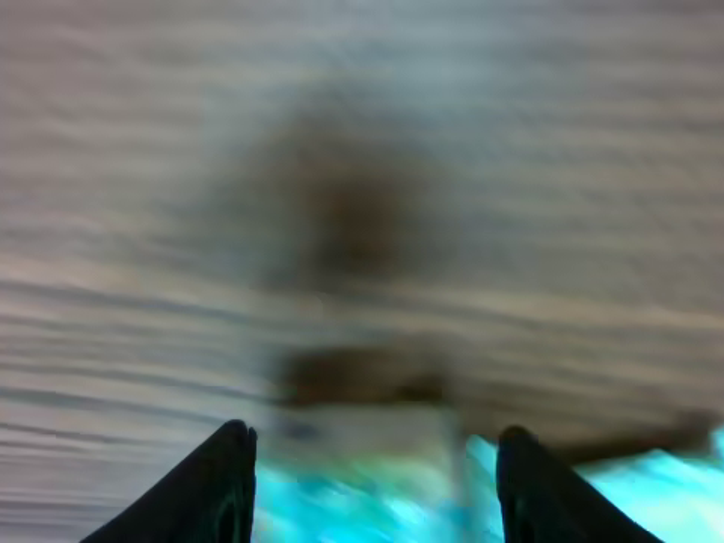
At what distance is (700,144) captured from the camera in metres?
0.124

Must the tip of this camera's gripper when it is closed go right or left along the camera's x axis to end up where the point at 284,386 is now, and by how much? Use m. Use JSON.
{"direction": "left", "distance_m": 0.027}

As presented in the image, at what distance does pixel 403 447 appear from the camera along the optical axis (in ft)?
0.465

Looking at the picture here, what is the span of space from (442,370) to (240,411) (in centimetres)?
5.9

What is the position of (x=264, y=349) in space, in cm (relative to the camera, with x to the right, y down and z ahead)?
(-2.7, 2.2, 13.9)

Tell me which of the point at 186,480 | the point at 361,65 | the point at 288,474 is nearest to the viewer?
the point at 186,480

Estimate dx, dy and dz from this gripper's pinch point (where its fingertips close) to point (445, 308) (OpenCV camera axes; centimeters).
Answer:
(1.8, -2.4, 4.0)

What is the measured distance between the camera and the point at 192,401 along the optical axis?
14.2 centimetres

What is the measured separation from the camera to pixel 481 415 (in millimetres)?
140

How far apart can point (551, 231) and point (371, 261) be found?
0.162 feet

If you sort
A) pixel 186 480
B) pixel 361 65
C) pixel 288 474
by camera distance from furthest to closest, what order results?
pixel 288 474 > pixel 361 65 > pixel 186 480

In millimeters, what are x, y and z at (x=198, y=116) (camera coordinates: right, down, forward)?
(-42, -40, 128)

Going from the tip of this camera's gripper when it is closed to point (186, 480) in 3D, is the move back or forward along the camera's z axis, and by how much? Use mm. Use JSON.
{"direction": "back", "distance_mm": 24}

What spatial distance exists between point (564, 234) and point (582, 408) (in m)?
0.051

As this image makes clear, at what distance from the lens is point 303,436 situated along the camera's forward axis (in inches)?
5.63

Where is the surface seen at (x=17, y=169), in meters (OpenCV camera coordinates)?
(-0.090, -0.027, 0.132)

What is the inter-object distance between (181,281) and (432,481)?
92 mm

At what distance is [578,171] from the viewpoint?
127mm

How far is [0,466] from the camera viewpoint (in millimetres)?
148

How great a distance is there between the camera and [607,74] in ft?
0.401

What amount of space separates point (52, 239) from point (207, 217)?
0.043 meters

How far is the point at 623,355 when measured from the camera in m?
0.135

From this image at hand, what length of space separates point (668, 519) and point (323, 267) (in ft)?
0.409

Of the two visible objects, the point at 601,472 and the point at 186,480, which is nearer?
the point at 186,480

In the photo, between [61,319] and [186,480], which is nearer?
[186,480]

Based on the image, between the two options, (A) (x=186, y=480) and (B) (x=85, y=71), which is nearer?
(A) (x=186, y=480)

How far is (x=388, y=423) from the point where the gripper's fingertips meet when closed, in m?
0.047
